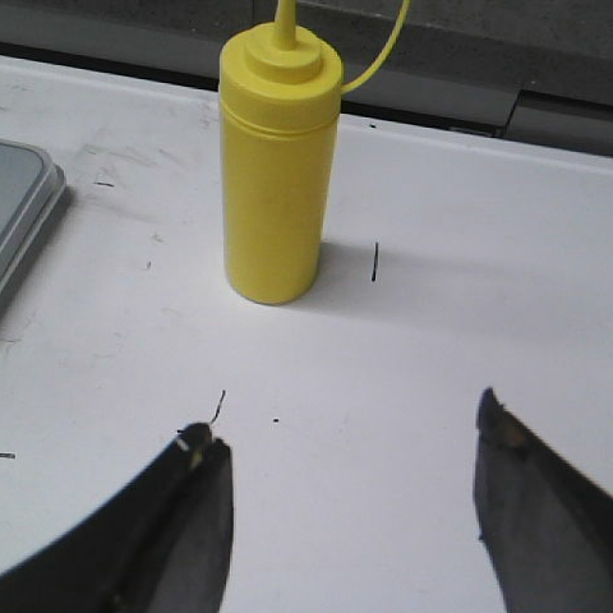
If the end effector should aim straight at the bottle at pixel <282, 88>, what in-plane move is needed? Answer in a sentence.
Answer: Slide 3.0cm left and 5.6cm up.
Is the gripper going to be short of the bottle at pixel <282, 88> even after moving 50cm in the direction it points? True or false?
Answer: false
